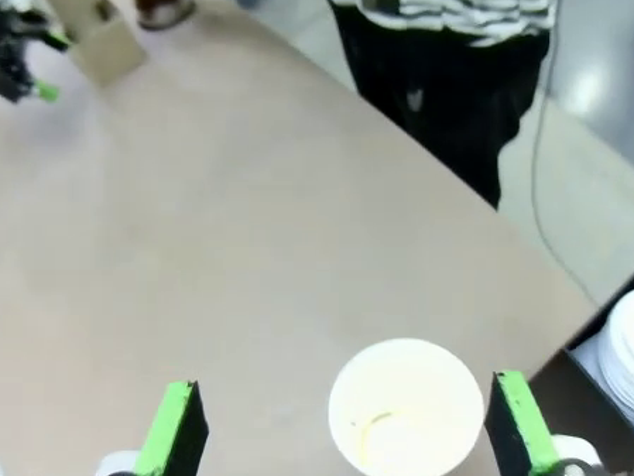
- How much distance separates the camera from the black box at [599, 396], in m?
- Around 0.297 m.
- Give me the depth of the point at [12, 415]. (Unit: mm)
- Maybe 467 mm.
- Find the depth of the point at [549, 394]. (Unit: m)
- It's roughly 0.361 m from the lens.
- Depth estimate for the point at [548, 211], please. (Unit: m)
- 1.538 m or so.
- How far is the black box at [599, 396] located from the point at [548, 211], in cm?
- About 137.2 cm.
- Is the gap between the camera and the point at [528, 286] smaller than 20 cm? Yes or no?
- No
